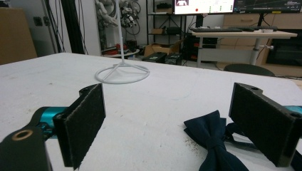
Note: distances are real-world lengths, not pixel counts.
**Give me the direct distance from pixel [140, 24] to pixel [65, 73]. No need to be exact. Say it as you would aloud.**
Three hundred twenty-eight centimetres.

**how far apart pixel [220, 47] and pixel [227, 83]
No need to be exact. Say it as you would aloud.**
Two hundred thirty-four centimetres.

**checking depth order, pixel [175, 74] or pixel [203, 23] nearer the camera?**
Pixel [175, 74].

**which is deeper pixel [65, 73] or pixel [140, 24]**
Pixel [140, 24].

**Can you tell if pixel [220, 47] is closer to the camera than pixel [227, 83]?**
No.

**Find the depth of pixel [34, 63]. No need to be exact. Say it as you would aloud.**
Fifty-two centimetres.

